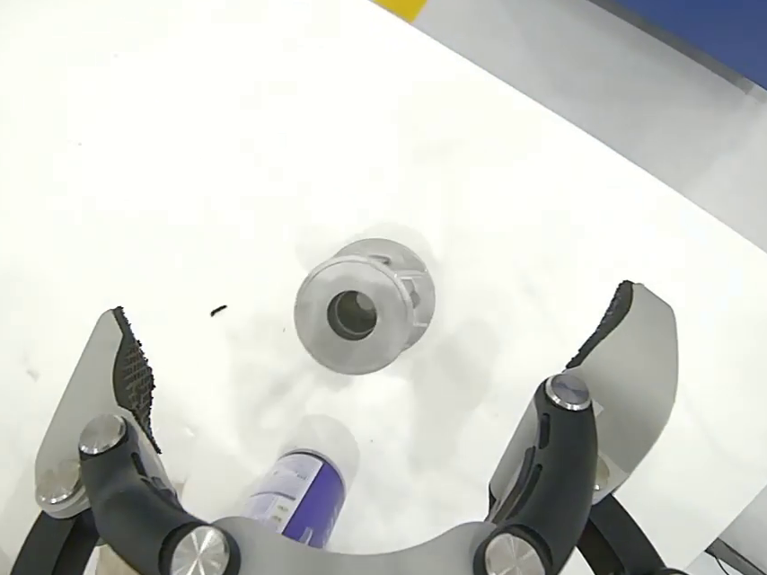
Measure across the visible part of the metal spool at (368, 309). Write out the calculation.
True size: about 4.2 cm
Edges: (327, 260), (402, 350)
Size in pixels = sqrt((402 - 327)^2 + (350 - 260)^2) = 117 px
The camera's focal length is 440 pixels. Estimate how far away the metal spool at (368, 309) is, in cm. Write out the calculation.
Depth = focal length * true size / size in pixels = 440 * 4.2 / 117 = 15.8 cm
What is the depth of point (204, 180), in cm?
23.2
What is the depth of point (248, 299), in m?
0.233
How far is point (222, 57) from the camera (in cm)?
22.4
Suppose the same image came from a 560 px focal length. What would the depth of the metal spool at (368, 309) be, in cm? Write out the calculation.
Depth = focal length * true size / size in pixels = 560 * 4.2 / 117 = 20.1 cm
